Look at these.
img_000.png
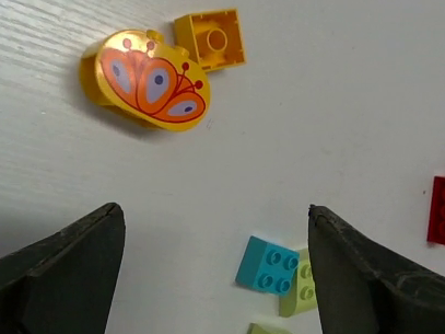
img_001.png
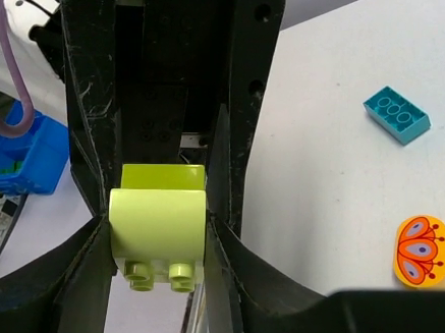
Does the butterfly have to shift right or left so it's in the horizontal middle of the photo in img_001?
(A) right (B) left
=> (B) left
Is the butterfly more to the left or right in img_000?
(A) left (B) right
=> (A) left
